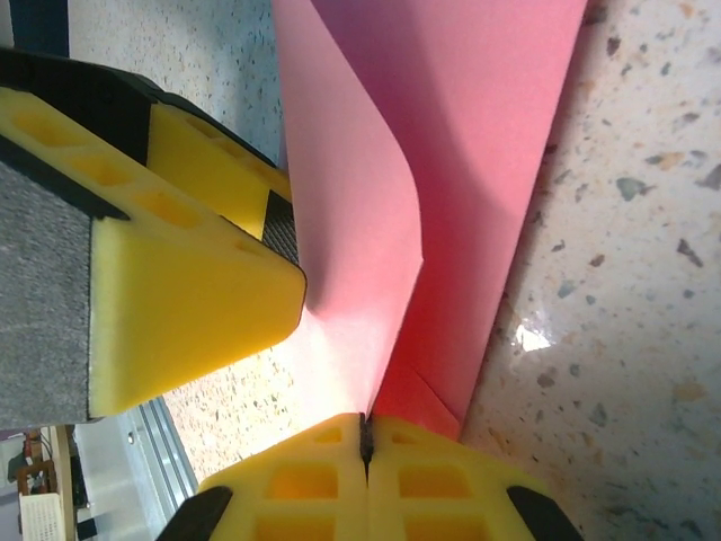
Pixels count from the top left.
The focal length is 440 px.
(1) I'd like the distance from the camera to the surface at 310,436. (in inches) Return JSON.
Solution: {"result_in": 3.1}
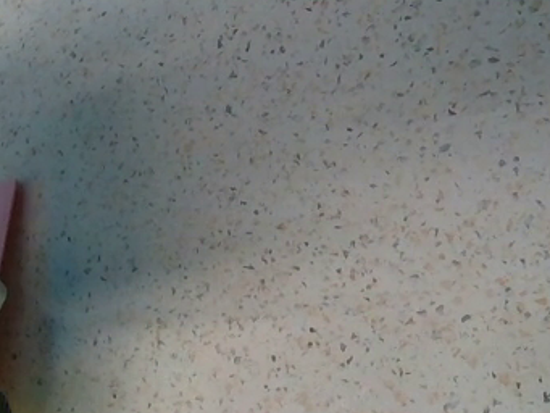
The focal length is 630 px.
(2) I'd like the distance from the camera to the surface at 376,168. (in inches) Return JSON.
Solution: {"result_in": 9.2}
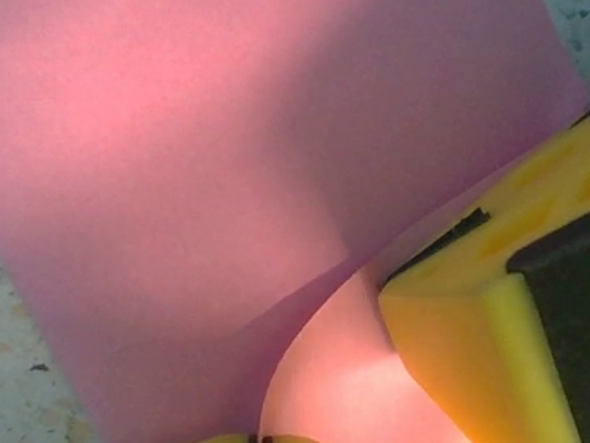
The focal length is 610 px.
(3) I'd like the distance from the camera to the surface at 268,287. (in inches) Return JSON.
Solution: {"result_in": 3.7}
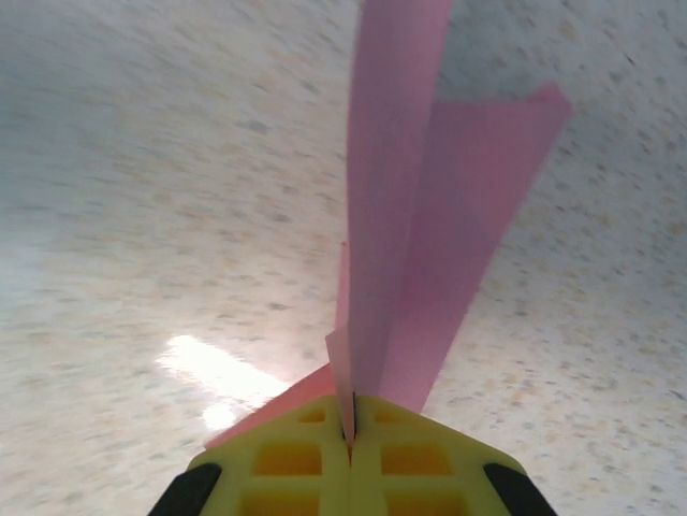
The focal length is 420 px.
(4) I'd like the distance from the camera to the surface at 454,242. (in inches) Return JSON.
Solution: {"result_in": 6.6}
